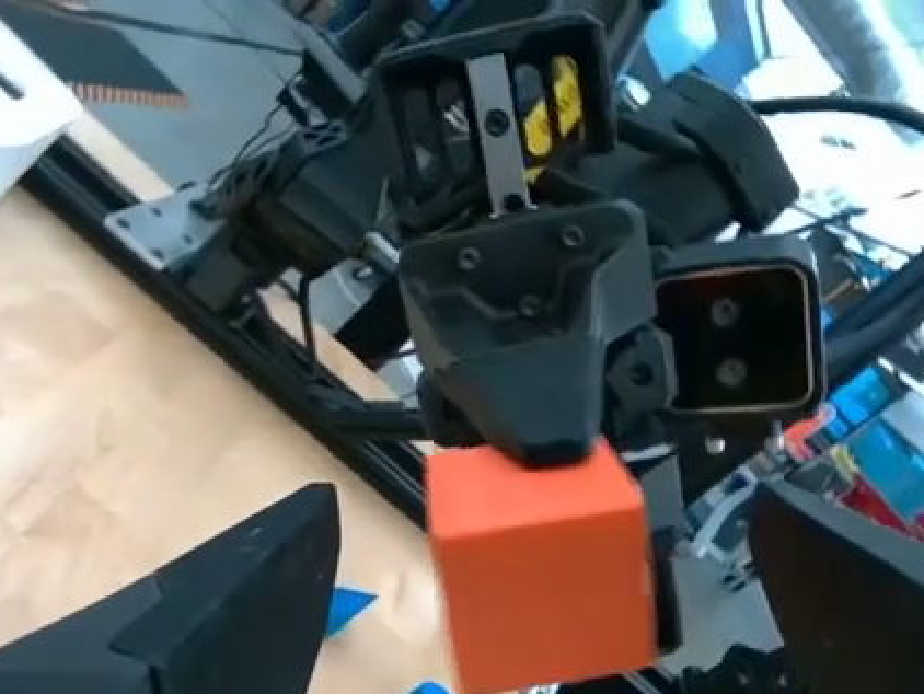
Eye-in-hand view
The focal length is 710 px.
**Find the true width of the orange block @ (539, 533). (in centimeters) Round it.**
Probably around 3 cm.

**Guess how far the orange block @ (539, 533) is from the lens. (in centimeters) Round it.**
Estimated at 10 cm.

